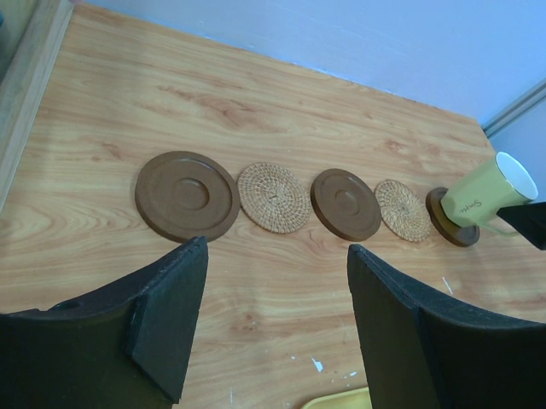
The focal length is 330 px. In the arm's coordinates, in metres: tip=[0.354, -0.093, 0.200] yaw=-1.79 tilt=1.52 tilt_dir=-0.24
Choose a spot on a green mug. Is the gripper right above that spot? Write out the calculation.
Green mug: pixel (499, 183)
Spot straight below the gripper: (187, 344)
Offset right in the picture: about 0.365 m
Offset up in the picture: about 0.234 m
Picture right, in the arm's axes = (cos(yaw), sin(yaw)) = (cos(-1.79), sin(-1.79)) = (-0.217, -0.976)
Picture up, in the arm's axes = (-sin(yaw), cos(yaw)) = (0.976, -0.217)
Move = offset right * picture right + offset up * picture up = 0.365 * (-0.217, -0.976) + 0.234 * (0.976, -0.217) = (0.149, -0.407) m
Target = tip + move = (0.354, -0.093) + (0.149, -0.407) = (0.503, -0.500) m
Distance to move = sqrt(0.149^2 + (-0.407)^2) = 0.433 m
Lined up (within 0.02 m)? 0.433 >= 0.02, so no
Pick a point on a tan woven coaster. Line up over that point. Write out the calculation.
Tan woven coaster: pixel (275, 202)
Spot straight below the gripper: (187, 344)
Offset right in the picture: about 0.074 m
Offset up in the picture: about 0.172 m
Picture right, in the arm's axes = (cos(yaw), sin(yaw)) = (cos(-1.79), sin(-1.79)) = (-0.217, -0.976)
Picture up, in the arm's axes = (-sin(yaw), cos(yaw)) = (0.976, -0.217)
Move = offset right * picture right + offset up * picture up = 0.074 * (-0.217, -0.976) + 0.172 * (0.976, -0.217) = (0.152, -0.110) m
Target = tip + move = (0.354, -0.093) + (0.152, -0.110) = (0.506, -0.203) m
Distance to move = sqrt(0.152^2 + (-0.110)^2) = 0.188 m
Lined up to begin with (within 0.02 m)? 0.188 >= 0.02, so no
